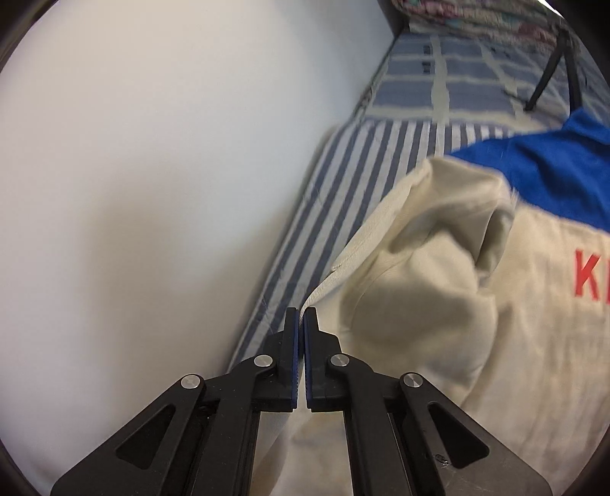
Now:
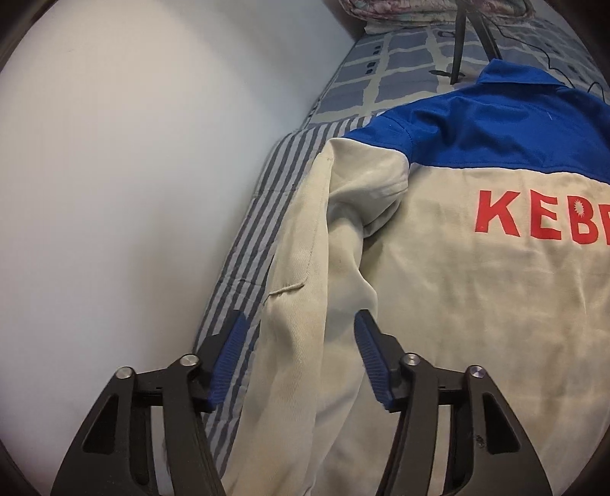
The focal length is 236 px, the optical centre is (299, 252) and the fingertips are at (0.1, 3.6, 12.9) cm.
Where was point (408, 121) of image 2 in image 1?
[507, 151]
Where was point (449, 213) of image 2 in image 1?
[555, 271]
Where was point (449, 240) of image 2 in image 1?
[557, 303]
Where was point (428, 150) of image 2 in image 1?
[530, 189]
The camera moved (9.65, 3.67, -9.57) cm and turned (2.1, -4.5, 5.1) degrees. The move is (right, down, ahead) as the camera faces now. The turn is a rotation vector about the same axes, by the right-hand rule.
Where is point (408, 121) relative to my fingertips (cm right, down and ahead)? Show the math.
In image 1: (507, 151)
Lens distortion: too large to triangulate
Estimated depth ~ 23.1 cm
Right of the camera ~ 13.2 cm
Down from the camera ~ -15.9 cm
Offset = (right, down, depth) - fingertips = (13.2, -15.9, 23.1) - (0.1, 3.6, 12.9) = (13.1, -19.5, 10.2) cm
Between the fingers? no
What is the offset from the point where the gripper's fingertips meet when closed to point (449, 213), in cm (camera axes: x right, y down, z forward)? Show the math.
In image 1: (555, 271)
Lens distortion: too large to triangulate
Estimated depth ~ 18.8 cm
Right of the camera ~ 14.1 cm
Down from the camera ~ -3.6 cm
Offset = (right, down, depth) - fingertips = (14.1, -3.6, 18.8) - (0.1, 3.6, 12.9) = (14.0, -7.2, 5.9) cm
Between the fingers? no
